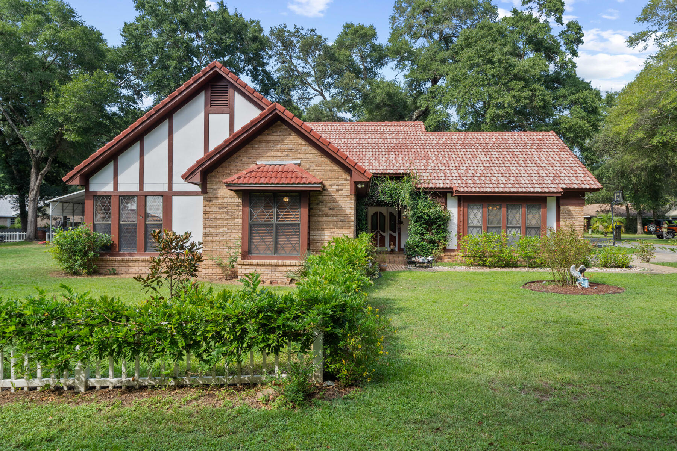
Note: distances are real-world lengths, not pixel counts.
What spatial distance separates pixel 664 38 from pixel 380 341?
3265 centimetres

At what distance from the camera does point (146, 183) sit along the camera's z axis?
13.6 m

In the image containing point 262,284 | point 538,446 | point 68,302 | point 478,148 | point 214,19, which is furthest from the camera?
point 214,19

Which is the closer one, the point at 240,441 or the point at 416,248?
the point at 240,441

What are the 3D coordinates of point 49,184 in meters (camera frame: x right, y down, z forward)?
(-29.61, -4.22, 39.94)

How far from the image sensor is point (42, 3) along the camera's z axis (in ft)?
99.9

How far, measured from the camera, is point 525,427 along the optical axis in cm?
374

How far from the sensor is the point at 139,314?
4.44 metres

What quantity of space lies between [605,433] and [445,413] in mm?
1453

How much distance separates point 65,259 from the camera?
1286cm

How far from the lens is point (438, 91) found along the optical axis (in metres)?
31.9

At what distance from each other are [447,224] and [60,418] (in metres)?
15.0

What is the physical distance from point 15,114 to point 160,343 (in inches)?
1407

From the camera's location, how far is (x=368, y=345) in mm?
4781

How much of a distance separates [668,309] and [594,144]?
112ft

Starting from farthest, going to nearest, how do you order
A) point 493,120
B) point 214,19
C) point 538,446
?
point 214,19
point 493,120
point 538,446

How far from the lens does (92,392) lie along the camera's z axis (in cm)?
450

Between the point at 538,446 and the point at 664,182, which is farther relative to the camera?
the point at 664,182

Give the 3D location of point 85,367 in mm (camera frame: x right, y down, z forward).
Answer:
(-2925, 1640, 4496)

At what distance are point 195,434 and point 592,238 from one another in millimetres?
39006

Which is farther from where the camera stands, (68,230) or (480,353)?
(68,230)

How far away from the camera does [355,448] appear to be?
3416 millimetres

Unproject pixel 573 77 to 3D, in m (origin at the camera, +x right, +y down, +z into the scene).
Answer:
(19.08, -12.01, 31.67)
